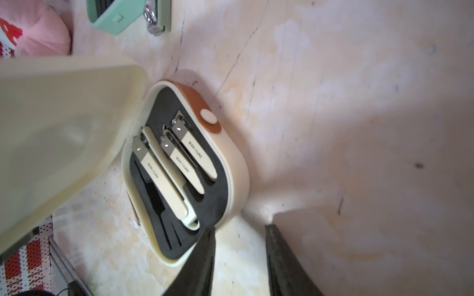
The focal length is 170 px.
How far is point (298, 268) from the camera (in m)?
0.068
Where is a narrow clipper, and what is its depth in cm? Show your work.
Position in the image: (180, 128)
Endpoints: (174, 118), (213, 180)
Span in pixels = sqrt((213 - 174)**2 + (180 - 118)**2) = 73 px
Physical span ~ 4.7 cm
Distance from the camera = focal length * physical span / span in pixels = 170 * 4.7 / 73 = 10.9 cm
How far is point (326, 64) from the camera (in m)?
0.081
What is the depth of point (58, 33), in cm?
25.4
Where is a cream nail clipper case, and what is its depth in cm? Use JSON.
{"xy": [183, 201], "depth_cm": 11.1}
